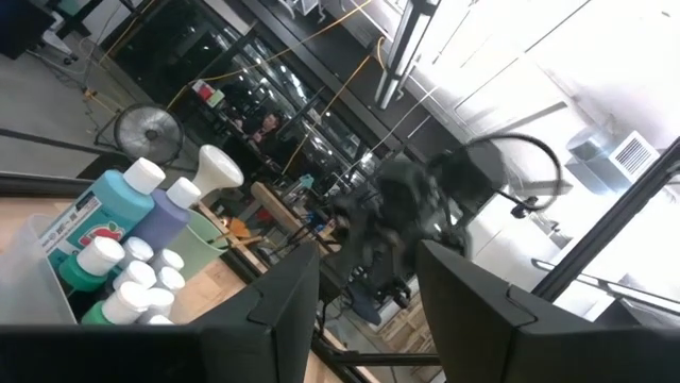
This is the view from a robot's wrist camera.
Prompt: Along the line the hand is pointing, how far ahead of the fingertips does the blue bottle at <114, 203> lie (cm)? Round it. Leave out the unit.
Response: 17

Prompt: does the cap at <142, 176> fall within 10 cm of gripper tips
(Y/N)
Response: N.

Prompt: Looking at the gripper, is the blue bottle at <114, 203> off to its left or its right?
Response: left

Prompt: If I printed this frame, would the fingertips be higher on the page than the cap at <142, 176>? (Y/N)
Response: N.

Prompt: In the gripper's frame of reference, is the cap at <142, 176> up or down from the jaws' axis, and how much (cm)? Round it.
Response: down: 3

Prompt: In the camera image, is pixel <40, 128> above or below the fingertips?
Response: Above.

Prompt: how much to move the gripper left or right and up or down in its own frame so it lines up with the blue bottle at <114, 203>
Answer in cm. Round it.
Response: left: 20, then down: 5

